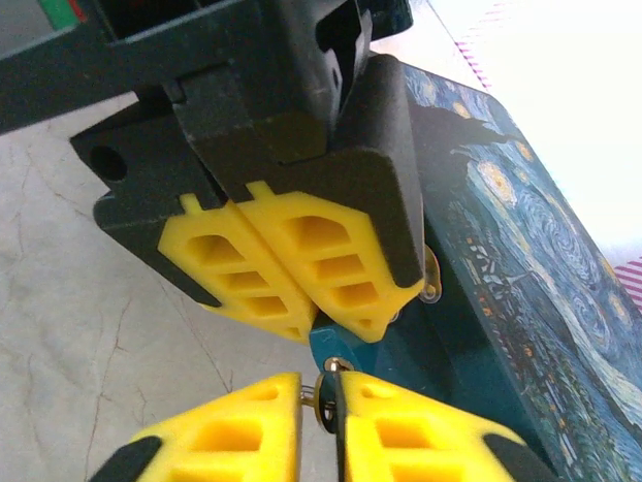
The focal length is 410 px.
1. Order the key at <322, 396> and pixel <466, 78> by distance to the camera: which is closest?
The key at <322, 396>, it seems.
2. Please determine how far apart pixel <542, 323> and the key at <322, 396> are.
Somewhere around 78 mm.
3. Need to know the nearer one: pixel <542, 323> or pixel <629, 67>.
Pixel <542, 323> is the nearer one.
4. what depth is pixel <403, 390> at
80 mm from the camera.
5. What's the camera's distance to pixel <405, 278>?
Estimated at 78 mm.
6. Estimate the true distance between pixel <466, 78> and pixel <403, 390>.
Close to 484 mm.
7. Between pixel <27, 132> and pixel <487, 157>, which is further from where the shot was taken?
The more distant is pixel <487, 157>.
